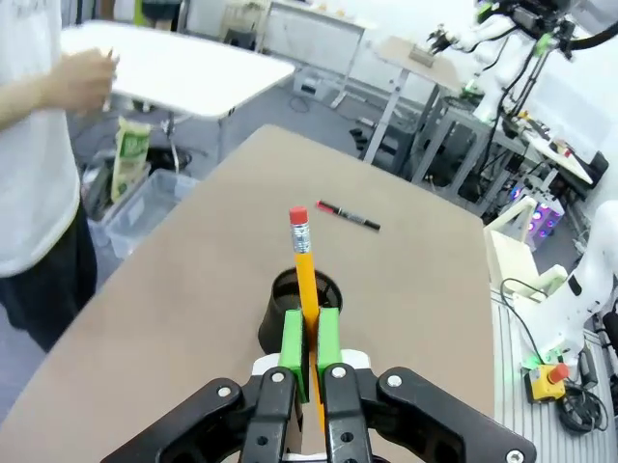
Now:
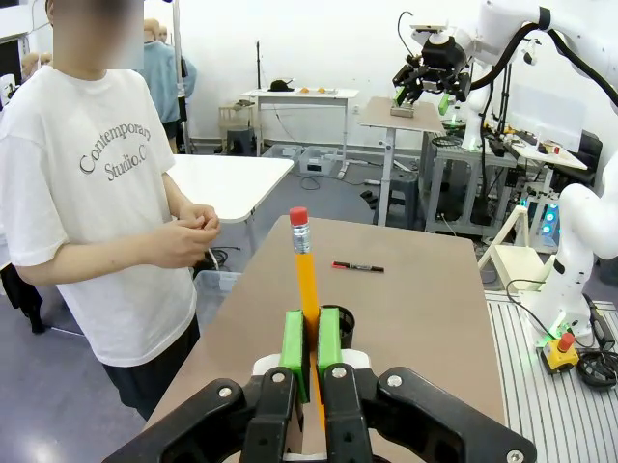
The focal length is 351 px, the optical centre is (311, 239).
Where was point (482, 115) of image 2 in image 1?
[505, 90]
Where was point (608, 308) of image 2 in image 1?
[595, 341]
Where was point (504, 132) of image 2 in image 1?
[518, 116]
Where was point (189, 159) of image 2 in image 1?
[179, 37]
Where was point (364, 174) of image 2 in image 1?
[359, 111]
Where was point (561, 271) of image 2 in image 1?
[576, 292]
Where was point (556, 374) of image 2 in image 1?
[536, 404]
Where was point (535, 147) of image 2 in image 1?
[547, 142]
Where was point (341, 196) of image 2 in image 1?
[329, 126]
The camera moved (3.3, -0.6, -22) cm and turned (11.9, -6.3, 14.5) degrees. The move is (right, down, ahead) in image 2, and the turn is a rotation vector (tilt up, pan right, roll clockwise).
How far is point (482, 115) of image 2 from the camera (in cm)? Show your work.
Match in image 1: (505, 90)
Lens distortion: too large to triangulate
Depth by eye: about 214.2 cm
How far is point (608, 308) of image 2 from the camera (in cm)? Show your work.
Match in image 1: (595, 341)
Lens distortion: too large to triangulate
Depth by eye: about 87.3 cm
